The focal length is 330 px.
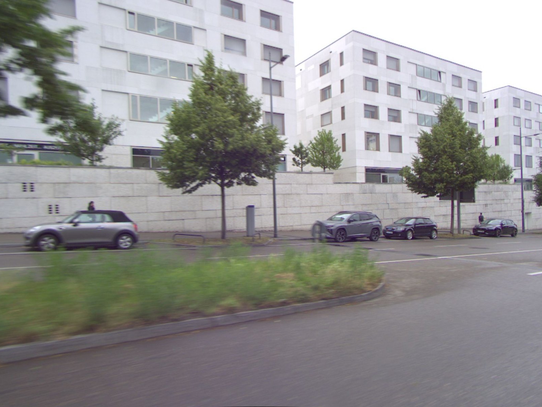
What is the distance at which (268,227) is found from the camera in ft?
80.5

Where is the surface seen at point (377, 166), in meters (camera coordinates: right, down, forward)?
(12.05, -4.08, 38.14)

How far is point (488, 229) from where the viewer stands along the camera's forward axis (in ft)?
89.1

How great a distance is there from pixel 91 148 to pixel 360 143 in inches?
1058

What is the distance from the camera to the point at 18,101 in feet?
15.6

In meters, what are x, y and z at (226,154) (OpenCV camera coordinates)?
(-1.97, -2.03, 14.48)

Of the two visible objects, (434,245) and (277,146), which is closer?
(277,146)

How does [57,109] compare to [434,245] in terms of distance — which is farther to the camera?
[434,245]

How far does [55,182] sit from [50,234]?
7.57m

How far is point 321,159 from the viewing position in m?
33.0

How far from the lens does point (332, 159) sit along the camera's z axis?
33.3 m

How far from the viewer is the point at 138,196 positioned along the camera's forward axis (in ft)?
64.7

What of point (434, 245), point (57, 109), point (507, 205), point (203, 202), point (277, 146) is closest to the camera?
point (57, 109)

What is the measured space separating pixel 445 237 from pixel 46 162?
81.8 ft

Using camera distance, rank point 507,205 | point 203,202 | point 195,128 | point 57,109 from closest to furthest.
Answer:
point 57,109 → point 195,128 → point 203,202 → point 507,205

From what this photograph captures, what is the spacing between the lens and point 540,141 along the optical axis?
6046 centimetres

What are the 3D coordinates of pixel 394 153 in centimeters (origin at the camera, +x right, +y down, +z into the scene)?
(1442, -564, 3964)

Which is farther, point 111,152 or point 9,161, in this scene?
point 111,152

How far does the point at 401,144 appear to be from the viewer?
40.4 meters

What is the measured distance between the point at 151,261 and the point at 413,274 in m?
5.94

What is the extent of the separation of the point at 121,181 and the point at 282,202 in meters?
11.3

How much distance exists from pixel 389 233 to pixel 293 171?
27.3 ft

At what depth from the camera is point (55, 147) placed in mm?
21586
